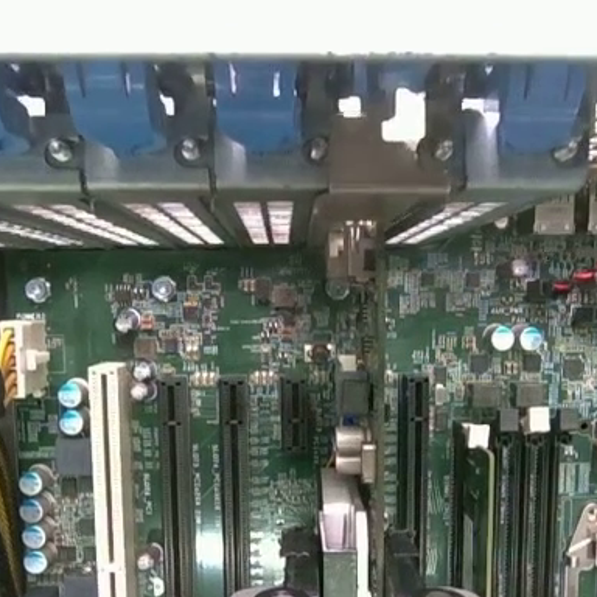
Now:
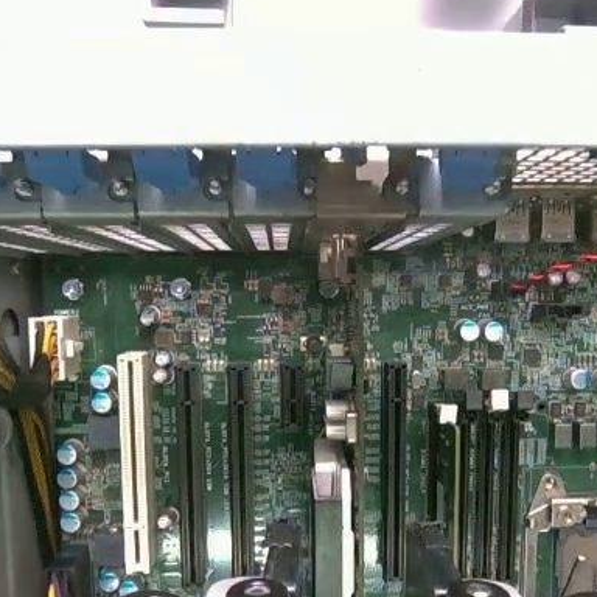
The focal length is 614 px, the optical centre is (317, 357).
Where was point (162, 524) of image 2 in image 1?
[142, 565]
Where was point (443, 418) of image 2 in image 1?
[473, 442]
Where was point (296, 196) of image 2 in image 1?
[300, 163]
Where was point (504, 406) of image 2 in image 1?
[544, 427]
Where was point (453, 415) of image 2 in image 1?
[484, 438]
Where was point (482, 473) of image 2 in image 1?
[516, 503]
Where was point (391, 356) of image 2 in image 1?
[409, 368]
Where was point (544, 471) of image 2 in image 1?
[587, 501]
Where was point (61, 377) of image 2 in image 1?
[20, 393]
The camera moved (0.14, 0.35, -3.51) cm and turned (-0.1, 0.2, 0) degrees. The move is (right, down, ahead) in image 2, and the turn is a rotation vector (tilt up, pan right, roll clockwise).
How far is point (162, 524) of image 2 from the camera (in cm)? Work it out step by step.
Same point in image 1: (142, 565)
Lens distortion: small
With the camera's turn undone = (142, 565) rotated by (0.1, -0.2, 0) degrees = (140, 564)
Shift in y = 564 - 524 = 40 px
Pixels from centre = 564 - 357 = 207 px
Depth = (focal length · move down - pixels from centre · move ahead) / shift = (614 · 0.35 - 207 · (-3.51)) / 40 = (214.9 - (-726.57)) / 40 = 941.47 / 40 = 23.5 cm
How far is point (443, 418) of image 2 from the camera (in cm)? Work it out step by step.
Same point in image 1: (473, 442)
Lens distortion: small
With the camera's turn undone = (473, 442) rotated by (0.1, -0.2, 0) degrees = (471, 441)
Shift in x = 471 - 443 = 28 px
Pixels from centre = 471 - 317 = 154 px
Depth = (focal length · move right - pixels from centre · move ahead) / shift = (614 · 0.14 - 154 · (-3.51)) / 28 = (85.96 - (-540.54)) / 28 = 626.5 / 28 = 22.4 cm
